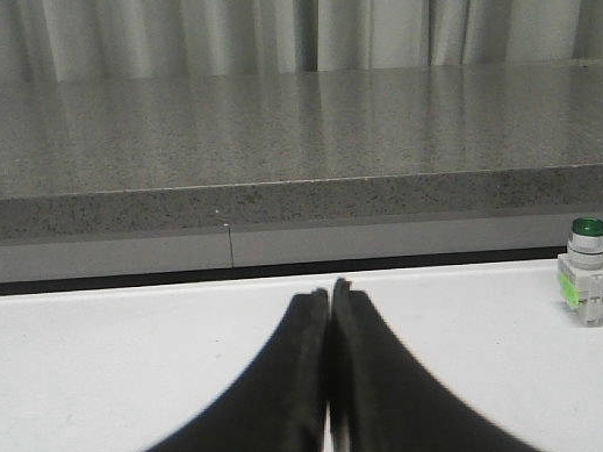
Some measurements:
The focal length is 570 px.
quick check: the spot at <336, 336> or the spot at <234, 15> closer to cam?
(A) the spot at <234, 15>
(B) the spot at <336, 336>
(B) the spot at <336, 336>
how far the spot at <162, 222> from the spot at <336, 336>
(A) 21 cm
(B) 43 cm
(B) 43 cm
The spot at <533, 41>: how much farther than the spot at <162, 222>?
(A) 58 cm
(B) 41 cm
(A) 58 cm
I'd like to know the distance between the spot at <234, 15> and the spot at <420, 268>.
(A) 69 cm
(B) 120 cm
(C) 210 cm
(A) 69 cm
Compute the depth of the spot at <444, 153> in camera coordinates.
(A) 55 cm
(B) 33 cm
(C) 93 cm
(A) 55 cm
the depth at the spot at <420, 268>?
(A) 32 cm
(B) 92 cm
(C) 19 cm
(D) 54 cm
(D) 54 cm
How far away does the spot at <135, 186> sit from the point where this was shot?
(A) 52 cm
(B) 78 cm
(A) 52 cm
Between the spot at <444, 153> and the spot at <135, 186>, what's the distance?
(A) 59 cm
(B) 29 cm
(B) 29 cm
